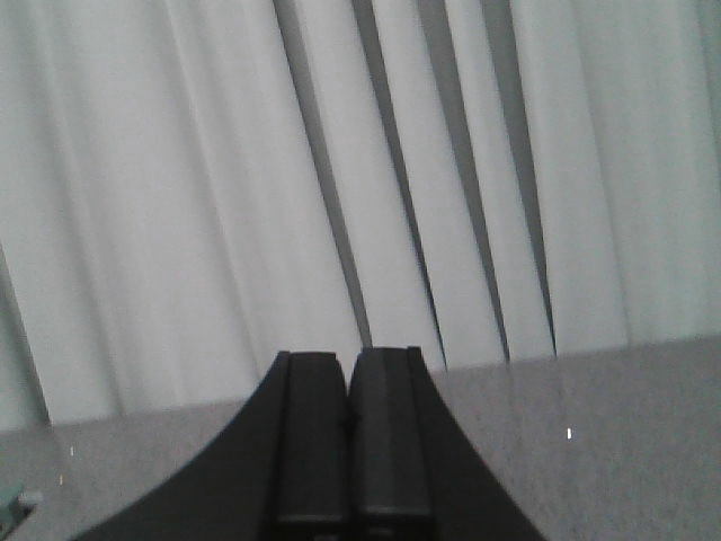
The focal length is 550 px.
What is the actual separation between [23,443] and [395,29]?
752 mm

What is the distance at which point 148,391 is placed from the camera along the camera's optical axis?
0.822m

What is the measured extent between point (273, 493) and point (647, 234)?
29.45 inches

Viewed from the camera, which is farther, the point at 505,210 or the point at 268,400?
the point at 505,210

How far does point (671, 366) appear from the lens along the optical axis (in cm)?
65.7

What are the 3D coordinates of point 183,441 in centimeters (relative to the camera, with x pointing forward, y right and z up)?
(70.5, -20.7, -24.3)

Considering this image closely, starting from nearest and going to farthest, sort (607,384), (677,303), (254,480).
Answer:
(254,480) → (607,384) → (677,303)

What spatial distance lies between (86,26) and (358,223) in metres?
0.440

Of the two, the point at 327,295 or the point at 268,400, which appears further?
the point at 327,295

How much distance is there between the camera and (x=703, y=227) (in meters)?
0.687

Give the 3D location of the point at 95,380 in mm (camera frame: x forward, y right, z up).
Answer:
(823, -370, -194)

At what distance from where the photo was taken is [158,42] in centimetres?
73.1

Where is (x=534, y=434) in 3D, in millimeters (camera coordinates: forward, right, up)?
(584, 194, -194)

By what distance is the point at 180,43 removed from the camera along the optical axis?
723 mm

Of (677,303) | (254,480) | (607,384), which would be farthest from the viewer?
(677,303)

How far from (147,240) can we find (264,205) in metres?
0.172

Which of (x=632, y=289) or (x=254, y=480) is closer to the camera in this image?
(x=254, y=480)

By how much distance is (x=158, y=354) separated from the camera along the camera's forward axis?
2.651 ft

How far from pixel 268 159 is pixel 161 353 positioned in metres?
0.322

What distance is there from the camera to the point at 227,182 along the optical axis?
2.502ft

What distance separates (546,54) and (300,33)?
303 mm

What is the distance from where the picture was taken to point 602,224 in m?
0.696

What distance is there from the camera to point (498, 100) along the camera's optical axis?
681 mm
